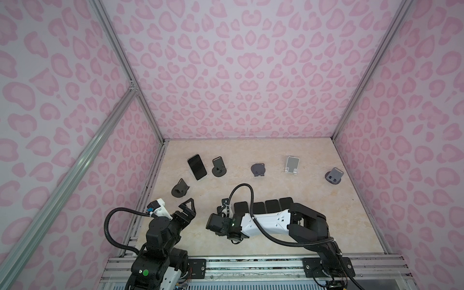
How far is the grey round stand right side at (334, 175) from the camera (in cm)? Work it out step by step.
True span ≈ 9.4 cm
Endpoints: (330, 183), (338, 167)
Span in pixels = √((338 − 330)² + (183 − 167)²) = 18 px
Focal length ≈ 180 px
Distance from the camera = focal length × true span ÷ span in pixels = 180 × 9.4 ÷ 18 = 94.0 cm
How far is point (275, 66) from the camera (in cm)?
91.0
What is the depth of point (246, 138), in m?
1.25
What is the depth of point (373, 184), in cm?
94.1
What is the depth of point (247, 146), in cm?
119.1
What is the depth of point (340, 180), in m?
1.00
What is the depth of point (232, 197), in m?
0.78
